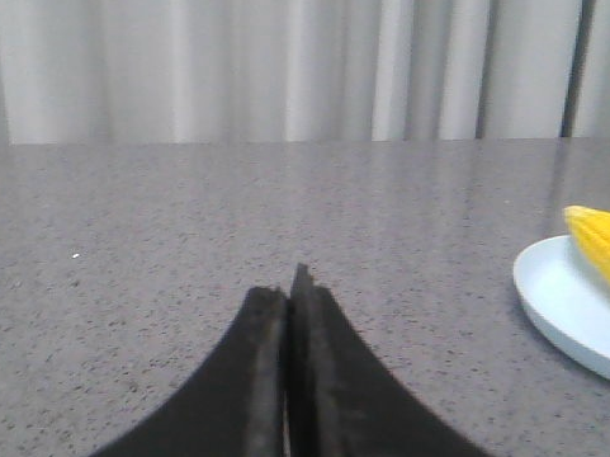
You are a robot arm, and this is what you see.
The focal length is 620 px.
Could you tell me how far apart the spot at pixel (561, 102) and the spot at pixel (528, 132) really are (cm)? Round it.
Somewhere around 5 centimetres.

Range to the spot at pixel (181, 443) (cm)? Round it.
It's roughly 7 centimetres from the lens.

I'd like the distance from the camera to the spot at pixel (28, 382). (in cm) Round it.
Looks like 33 centimetres.

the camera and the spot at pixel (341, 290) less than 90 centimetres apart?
yes

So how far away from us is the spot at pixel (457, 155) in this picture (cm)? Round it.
About 71 centimetres.

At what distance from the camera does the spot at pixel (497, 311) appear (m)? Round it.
The camera is 0.41 metres from the spot at pixel (497, 311).

